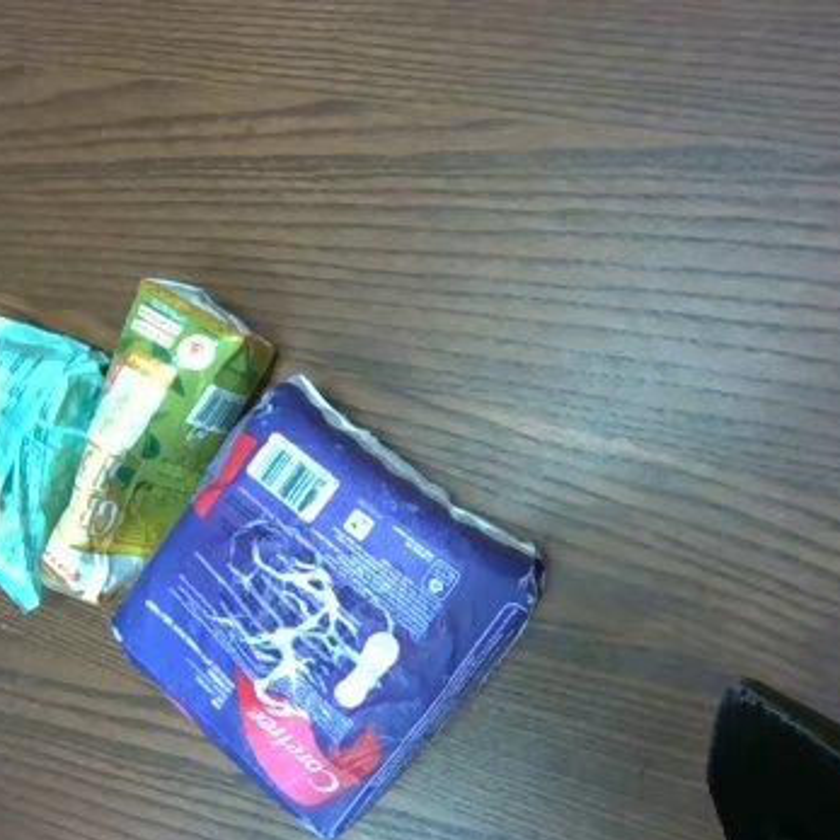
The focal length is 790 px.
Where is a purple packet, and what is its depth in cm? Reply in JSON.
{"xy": [325, 608], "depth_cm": 28.0}
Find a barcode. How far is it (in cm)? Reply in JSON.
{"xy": [282, 468], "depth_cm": 29.2}
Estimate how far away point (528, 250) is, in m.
0.323
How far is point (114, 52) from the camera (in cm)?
39.3
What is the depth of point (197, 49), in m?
0.378
